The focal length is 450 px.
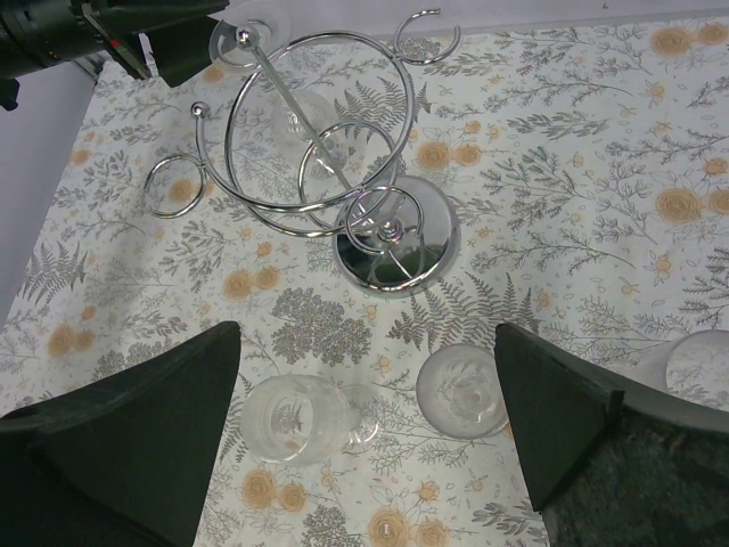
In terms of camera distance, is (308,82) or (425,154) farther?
(308,82)

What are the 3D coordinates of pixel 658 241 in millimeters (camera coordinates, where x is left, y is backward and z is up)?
(-290, -441, 38)

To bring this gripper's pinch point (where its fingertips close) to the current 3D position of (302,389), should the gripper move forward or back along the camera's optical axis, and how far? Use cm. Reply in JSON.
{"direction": "forward", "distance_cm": 16.3}

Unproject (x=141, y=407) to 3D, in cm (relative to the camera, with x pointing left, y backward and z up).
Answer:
(4.5, -8.8, -2.6)

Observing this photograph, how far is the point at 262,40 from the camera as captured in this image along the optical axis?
33.6cm

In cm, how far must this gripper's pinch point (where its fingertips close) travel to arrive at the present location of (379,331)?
34.6

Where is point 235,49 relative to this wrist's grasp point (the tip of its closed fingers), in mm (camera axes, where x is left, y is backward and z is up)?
(102, -192, 195)

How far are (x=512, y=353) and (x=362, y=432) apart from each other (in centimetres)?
36.3

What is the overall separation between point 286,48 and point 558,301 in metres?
0.342

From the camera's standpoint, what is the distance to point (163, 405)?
0.316ft

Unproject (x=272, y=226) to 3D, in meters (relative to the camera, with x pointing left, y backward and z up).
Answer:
(0.071, -0.331, 0.039)

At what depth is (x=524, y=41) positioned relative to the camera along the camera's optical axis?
1.803 ft

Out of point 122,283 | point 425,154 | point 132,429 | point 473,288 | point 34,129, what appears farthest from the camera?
point 34,129

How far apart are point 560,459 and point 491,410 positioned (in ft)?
0.482

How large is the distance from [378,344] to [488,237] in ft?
0.551

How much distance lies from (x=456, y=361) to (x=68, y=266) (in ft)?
2.082

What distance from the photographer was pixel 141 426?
88 millimetres

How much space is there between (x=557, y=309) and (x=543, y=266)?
0.048 m

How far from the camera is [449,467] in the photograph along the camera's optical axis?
433 millimetres

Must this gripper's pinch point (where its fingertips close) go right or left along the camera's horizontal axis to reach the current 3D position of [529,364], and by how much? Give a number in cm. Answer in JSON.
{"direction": "right", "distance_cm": 4.3}

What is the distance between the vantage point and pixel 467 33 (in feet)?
1.892

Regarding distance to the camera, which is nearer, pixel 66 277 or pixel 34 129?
pixel 66 277

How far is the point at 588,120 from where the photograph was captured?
1.633ft

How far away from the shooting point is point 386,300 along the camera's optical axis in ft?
1.643

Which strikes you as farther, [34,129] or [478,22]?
[34,129]

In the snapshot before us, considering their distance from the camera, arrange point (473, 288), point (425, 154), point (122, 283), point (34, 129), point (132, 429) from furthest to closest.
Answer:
point (34, 129) → point (122, 283) → point (425, 154) → point (473, 288) → point (132, 429)

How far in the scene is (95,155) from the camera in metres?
0.704
